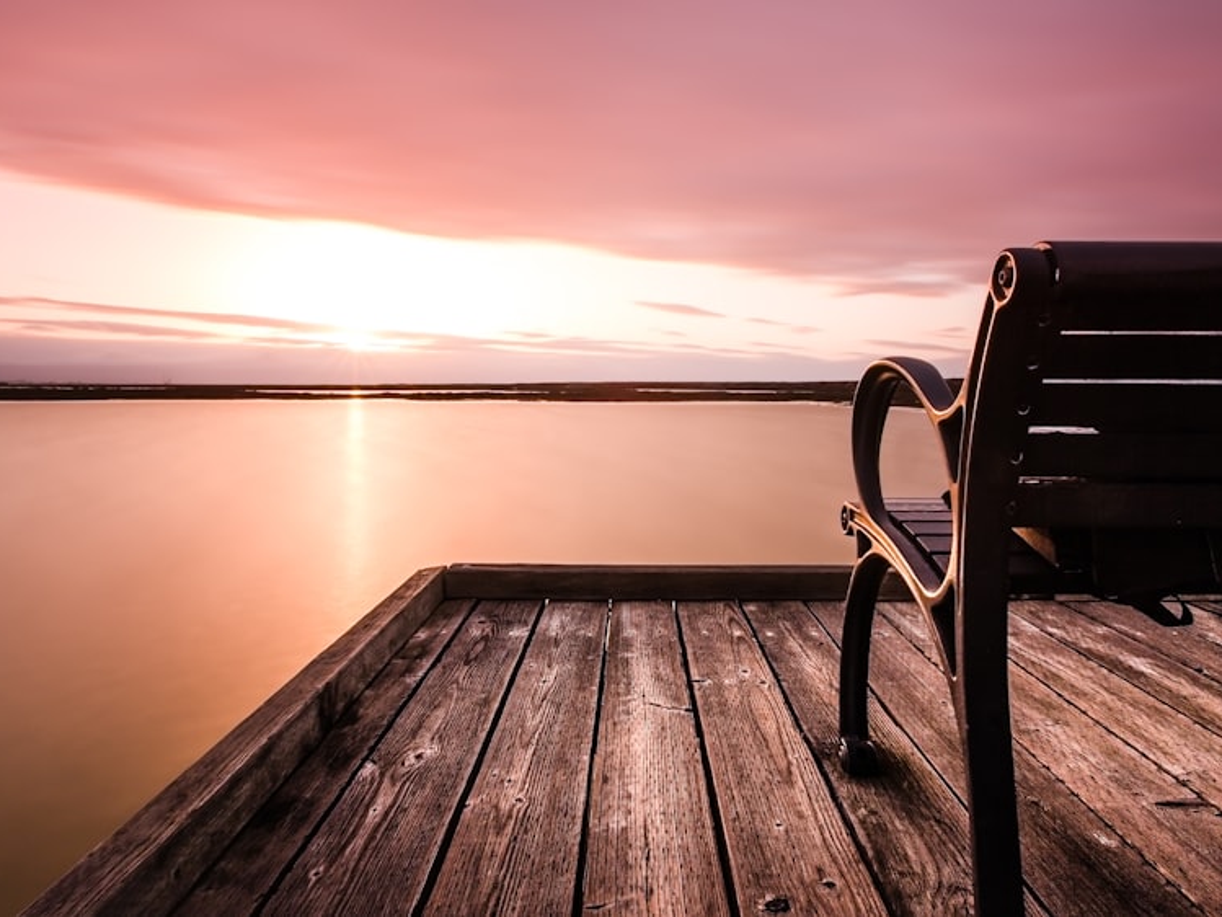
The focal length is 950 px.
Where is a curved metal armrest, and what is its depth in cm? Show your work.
Position in the image: (876, 421)
Edge pixels: (865, 511), (927, 363)
Size in pixels = sqrt((927 - 865)**2 + (511 - 363)**2) = 160 px
True size ~ 28.2 cm
Depth = focal length * true size / size in pixels = 950 * 28.2 / 160 = 167.4 cm
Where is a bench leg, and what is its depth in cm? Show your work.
Position in the image: (858, 664)
Edge pixels: (854, 774), (865, 553)
Size in pixels = sqrt((865 - 854)**2 + (774 - 553)**2) = 221 px
True size ~ 41.2 cm
Depth = focal length * true size / size in pixels = 950 * 41.2 / 221 = 177.1 cm
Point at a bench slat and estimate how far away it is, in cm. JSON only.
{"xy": [1196, 505], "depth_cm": 127.5}
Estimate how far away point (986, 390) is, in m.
1.186
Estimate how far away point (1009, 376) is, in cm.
117.3
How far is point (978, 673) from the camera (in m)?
1.230
